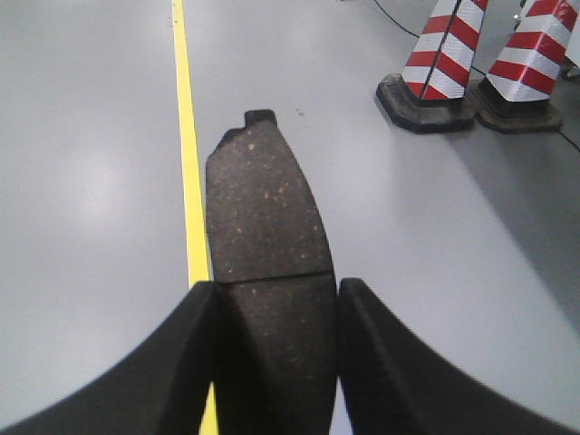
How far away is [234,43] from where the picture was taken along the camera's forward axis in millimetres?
2170

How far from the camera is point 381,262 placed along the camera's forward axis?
4.369 ft

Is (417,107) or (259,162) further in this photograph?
(417,107)

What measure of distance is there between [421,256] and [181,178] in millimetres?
814

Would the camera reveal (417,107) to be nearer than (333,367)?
No

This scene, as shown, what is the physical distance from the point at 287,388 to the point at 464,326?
121.9cm

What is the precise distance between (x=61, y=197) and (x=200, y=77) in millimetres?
819

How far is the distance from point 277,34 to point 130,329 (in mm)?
1667

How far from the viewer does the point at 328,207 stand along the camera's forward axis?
1.463 meters

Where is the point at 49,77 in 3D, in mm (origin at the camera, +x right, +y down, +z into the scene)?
(-946, -492, 1845)

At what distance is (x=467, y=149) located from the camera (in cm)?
174.3

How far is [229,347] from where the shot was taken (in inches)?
5.51

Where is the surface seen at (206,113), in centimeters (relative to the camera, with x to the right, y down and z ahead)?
(-28.9, -32.9, 176.1)

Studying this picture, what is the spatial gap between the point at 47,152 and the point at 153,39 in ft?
2.848

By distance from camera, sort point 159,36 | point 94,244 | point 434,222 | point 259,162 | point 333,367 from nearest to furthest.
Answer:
point 333,367, point 259,162, point 94,244, point 434,222, point 159,36

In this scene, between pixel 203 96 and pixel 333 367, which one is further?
pixel 203 96

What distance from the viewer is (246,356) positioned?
0.448ft

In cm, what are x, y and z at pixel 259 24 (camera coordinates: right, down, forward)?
(-10.3, -90.4, 233.4)

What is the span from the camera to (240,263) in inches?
5.66

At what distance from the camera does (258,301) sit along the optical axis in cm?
13.8

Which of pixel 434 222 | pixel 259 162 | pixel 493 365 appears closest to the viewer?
pixel 259 162

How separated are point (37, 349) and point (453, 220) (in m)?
1.252

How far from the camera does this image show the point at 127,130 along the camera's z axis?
165.5cm
